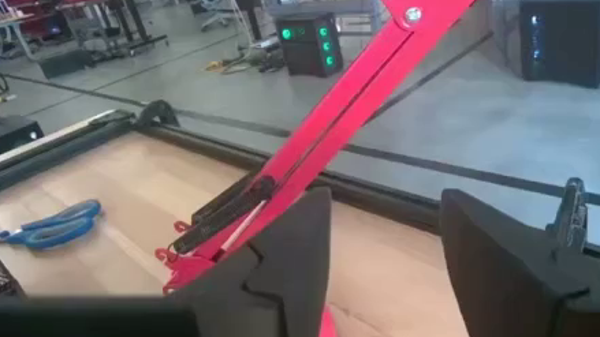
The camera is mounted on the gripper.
Measured from the camera, is the surface at 0,19 farther than the surface at 435,156?
(A) No
(B) Yes
B
For this image, determine the depth of the surface at 455,14.
(A) 0.17 metres
(B) 0.36 metres
A
the surface at 591,21 or the surface at 479,78 nearer to camera
(A) the surface at 479,78
(B) the surface at 591,21
B
How far is the surface at 480,149 from the surface at 479,78?
(A) 1.02 metres
(B) 0.51 metres
(C) 2.02 metres
A
